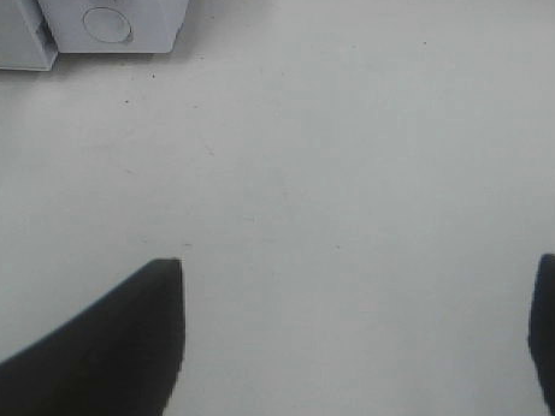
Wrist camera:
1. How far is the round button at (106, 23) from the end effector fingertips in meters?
about 0.436 metres
